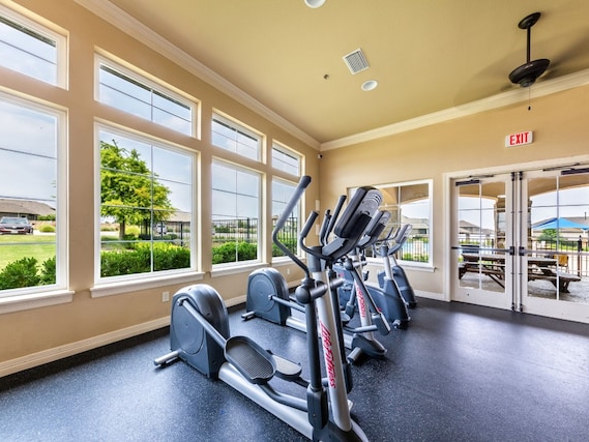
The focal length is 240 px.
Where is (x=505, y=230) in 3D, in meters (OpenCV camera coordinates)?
(3.38, 0.15, 3.88)

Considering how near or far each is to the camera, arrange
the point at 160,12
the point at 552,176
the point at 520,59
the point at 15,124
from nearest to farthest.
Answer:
the point at 15,124, the point at 160,12, the point at 520,59, the point at 552,176

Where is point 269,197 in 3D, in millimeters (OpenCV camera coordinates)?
(-487, -451, 4457)

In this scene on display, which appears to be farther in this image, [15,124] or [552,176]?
[552,176]

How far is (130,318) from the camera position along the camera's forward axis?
2594mm

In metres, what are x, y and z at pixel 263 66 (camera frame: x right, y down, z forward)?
(-0.43, -2.09, 3.18)

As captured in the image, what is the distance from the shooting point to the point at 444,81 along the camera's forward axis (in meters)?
3.43

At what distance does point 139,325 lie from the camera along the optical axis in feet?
8.71

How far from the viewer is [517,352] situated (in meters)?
2.49

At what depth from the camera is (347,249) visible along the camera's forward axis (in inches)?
52.6

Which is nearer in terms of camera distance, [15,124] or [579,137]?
[15,124]

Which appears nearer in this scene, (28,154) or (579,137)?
(28,154)

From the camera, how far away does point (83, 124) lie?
228cm

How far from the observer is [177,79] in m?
3.02

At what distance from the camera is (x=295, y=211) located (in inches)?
216

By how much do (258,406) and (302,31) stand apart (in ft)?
11.6

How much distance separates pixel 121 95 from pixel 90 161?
0.90m

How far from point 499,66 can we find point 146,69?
4.44m

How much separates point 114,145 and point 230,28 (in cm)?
184

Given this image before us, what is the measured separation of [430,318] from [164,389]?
3.32 metres

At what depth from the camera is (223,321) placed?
6.53ft

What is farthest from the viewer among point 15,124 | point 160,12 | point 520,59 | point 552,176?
point 552,176

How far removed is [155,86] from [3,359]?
3.09m
